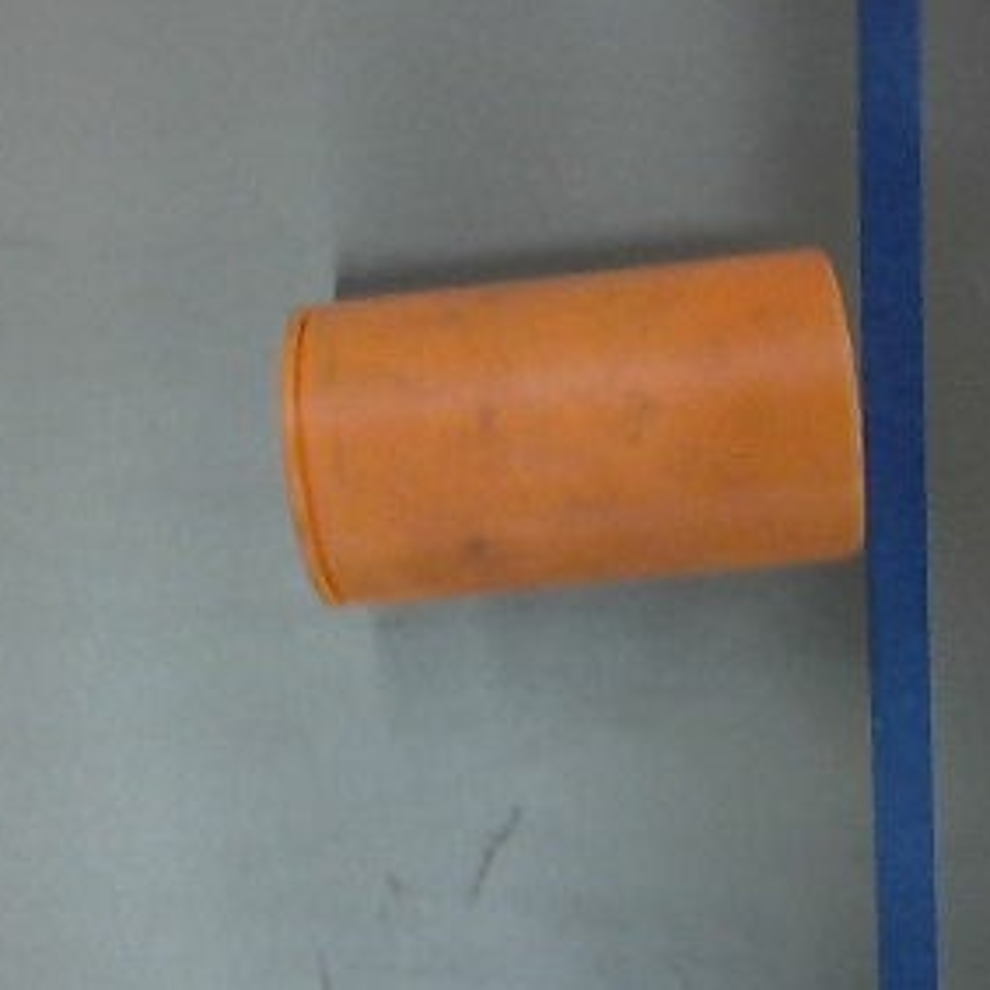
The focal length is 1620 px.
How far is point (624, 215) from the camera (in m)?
0.26
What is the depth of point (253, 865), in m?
0.28
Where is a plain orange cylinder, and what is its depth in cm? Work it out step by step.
Location: (652, 421)
Edge pixels: (289, 461), (856, 400)
Size in pixels = √((856 - 289)² + (461 - 400)²) = 570 px
Physical size ≈ 7.9 cm
Depth = focal length × physical size / size in pixels = 1620 × 7.9 / 570 = 22.5 cm
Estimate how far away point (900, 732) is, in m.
0.27
